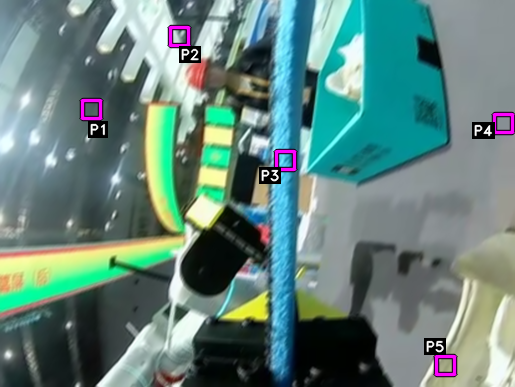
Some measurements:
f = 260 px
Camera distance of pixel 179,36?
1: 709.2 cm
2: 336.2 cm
1
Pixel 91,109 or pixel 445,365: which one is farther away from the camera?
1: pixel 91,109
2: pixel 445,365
1
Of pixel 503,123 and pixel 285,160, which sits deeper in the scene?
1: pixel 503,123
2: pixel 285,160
1
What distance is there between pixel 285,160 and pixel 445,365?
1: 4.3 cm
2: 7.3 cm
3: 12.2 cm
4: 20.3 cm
4
